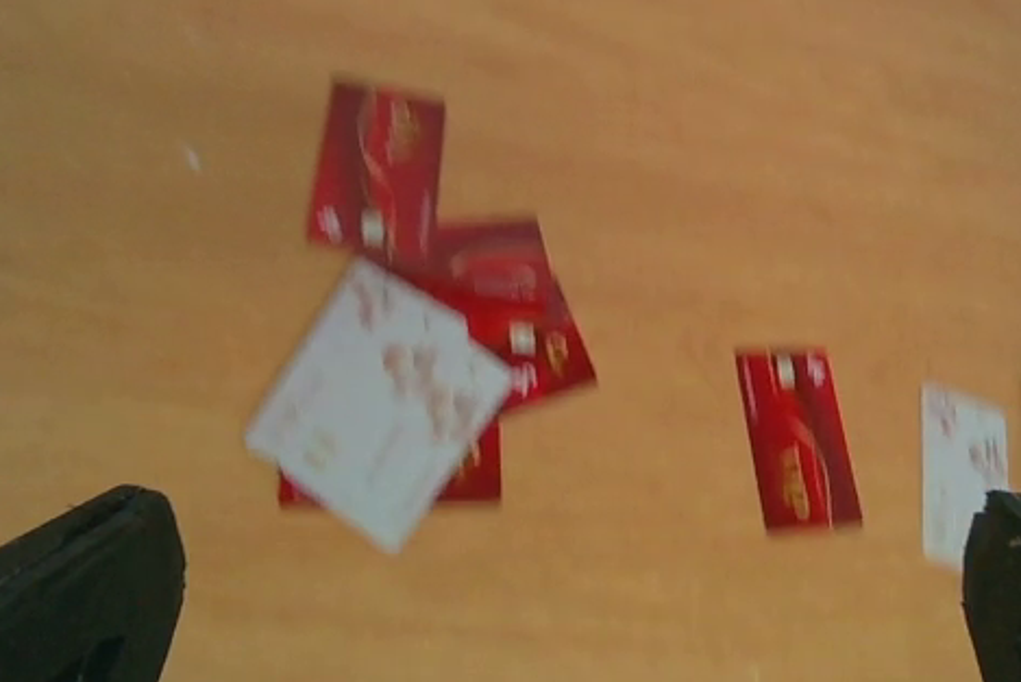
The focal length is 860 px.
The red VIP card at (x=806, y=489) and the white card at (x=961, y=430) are 10.4 centimeters apart.
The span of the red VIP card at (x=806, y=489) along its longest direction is 8.1 centimeters.
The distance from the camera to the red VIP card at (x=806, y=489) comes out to 39.1 centimeters.
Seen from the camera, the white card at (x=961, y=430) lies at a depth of 43.6 centimeters.
